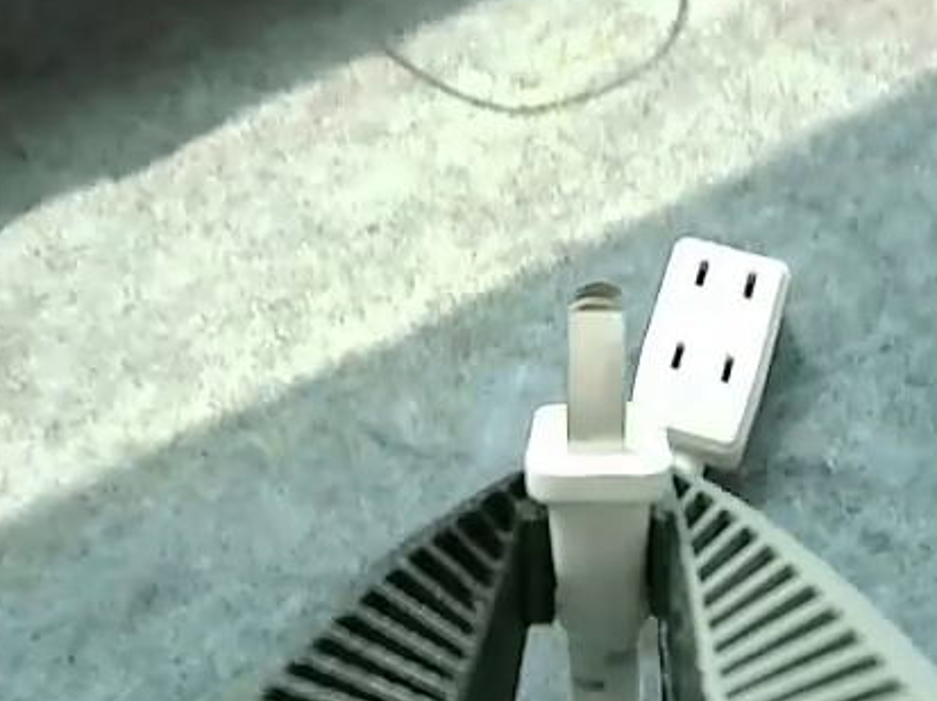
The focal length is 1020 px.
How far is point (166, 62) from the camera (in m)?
0.33
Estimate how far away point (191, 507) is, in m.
0.25
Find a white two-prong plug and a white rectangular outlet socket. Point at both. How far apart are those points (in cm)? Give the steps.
White two-prong plug: at (604, 495), depth ≈ 11.6 cm
White rectangular outlet socket: at (711, 355), depth ≈ 24.0 cm
Difference across the image ≈ 2.6 cm
Depth difference = 24.0 - 11.6 = 12.4 cm
Total distance = sqrt(difference across the image^2 + depth difference^2) = sqrt(2.6^2 + 12.4^2) = 12.7 cm
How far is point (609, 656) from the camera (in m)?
0.13
